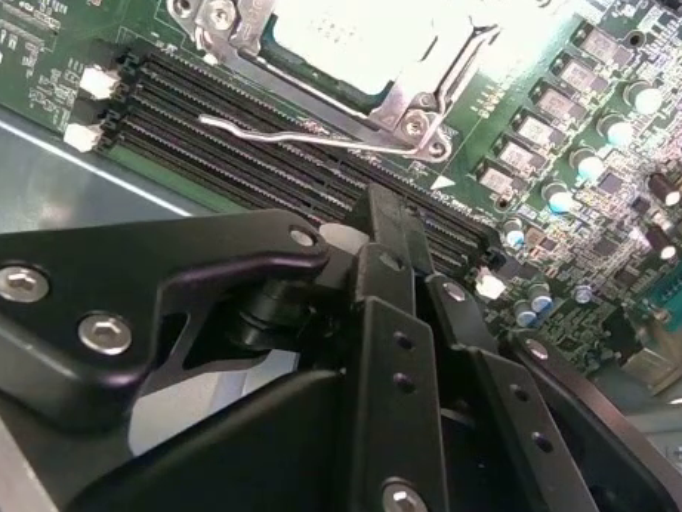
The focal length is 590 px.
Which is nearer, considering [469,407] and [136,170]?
[469,407]

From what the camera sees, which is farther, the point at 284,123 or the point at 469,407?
the point at 284,123

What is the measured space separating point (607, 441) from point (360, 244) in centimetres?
6.2

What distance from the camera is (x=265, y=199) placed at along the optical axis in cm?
21.7

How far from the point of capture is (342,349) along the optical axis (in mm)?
94

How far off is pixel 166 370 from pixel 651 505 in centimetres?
7.9

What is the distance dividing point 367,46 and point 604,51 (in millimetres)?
71

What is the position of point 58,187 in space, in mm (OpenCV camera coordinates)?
(-94, -23, 193)

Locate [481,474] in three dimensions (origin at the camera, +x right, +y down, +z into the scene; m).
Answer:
(0.020, 0.031, 0.083)

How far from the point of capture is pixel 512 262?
0.672 feet

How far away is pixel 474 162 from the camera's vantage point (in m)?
0.204

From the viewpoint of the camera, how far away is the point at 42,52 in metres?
0.194

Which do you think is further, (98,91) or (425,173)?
(425,173)

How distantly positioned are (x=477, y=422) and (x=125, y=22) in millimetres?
166

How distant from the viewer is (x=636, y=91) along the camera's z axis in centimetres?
18.1

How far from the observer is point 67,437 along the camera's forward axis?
0.068 meters

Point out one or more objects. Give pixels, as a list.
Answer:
- thin wire lever (281, 138)

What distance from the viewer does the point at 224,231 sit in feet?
0.328
